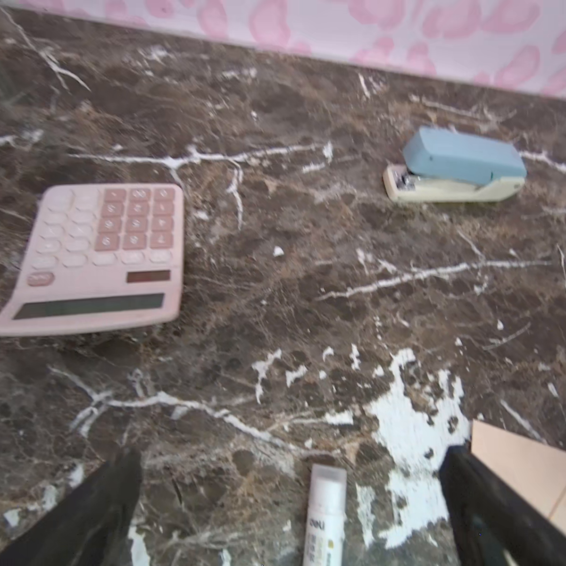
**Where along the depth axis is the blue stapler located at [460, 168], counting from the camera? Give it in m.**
Around 0.321 meters

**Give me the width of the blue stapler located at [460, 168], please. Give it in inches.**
Around 2.9 inches

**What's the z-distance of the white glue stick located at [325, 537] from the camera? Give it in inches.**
Around 8.2 inches

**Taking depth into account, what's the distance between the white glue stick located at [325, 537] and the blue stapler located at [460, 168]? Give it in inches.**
Around 12.8 inches

